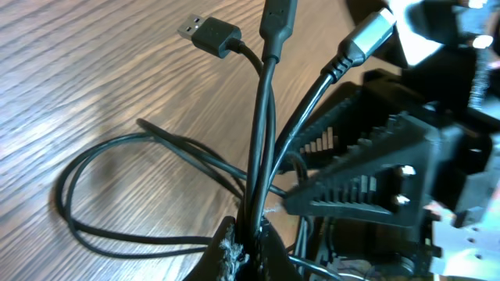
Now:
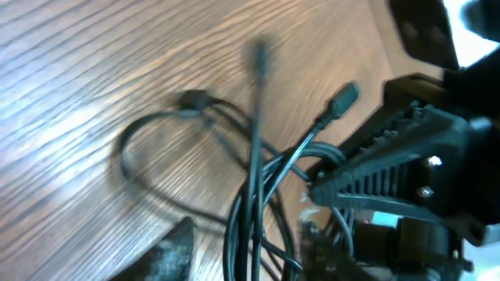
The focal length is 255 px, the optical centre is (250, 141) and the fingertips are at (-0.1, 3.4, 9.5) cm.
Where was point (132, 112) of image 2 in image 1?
[100, 120]
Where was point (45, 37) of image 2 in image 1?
[2, 44]
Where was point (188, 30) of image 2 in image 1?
[157, 35]
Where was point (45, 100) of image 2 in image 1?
[4, 110]
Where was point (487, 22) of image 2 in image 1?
[428, 25]
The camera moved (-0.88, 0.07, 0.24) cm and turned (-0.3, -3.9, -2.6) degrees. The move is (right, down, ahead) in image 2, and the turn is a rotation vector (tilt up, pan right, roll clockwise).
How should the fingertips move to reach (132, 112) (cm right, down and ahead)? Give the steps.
In image 1: (100, 120)
Lens distortion: small
Without the rotation = (100, 120) rotated by (0.3, 3.9, 2.6) degrees = (124, 113)
Shift in x = 124 − 132 = -8 px, too small to triangulate
Estimated depth ≈ 22.6 cm
Right of the camera = (x − centre x) × depth ÷ focal length = (132 − 250) × 22.6 ÷ 255 = -10.5 cm
Down from the camera = (y − centre y) × depth ÷ focal length = (112 − 141) × 22.6 ÷ 255 = -2.6 cm
Offset = (right, down, depth) − fingertips = (-10.5, -2.6, 22.6) − (-0.1, 3.4, 9.5) = (-10.4, -6.0, 13.1) cm
Between the fingers? no
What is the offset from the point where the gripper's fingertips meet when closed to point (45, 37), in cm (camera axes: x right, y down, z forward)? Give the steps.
In image 1: (2, 44)
Lens distortion: small, but the parallax is too slight for a reliable depth
Estimated depth ≈ 18.9 cm
Right of the camera ≈ -15.4 cm
Down from the camera ≈ -7.8 cm
Offset = (right, down, depth) − fingertips = (-15.4, -7.8, 18.9) − (-0.1, 3.4, 9.5) = (-15.3, -11.2, 9.4) cm
Between the fingers? no
